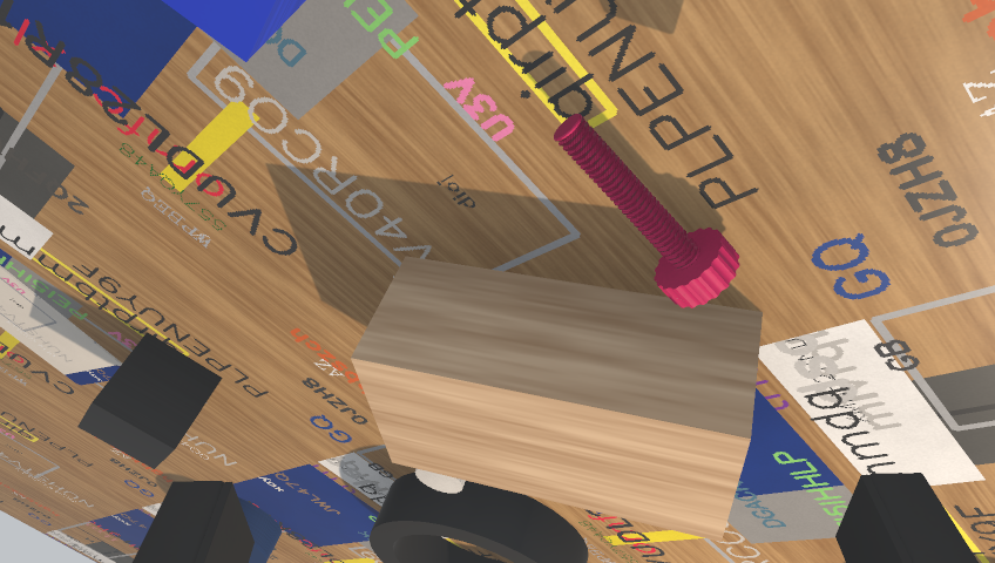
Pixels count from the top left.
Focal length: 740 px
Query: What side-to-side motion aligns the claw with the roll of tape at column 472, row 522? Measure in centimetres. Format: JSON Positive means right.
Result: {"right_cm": -1.9}
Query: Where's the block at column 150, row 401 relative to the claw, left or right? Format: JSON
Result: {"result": "left"}
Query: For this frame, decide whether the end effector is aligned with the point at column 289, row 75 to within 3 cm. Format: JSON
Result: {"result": false}
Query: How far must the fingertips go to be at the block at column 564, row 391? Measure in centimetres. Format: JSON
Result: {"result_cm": 5.9}
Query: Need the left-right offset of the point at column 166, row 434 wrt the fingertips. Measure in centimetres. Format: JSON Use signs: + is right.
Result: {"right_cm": -14.3}
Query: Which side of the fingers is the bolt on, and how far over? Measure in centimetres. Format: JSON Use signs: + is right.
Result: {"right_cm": 3.6}
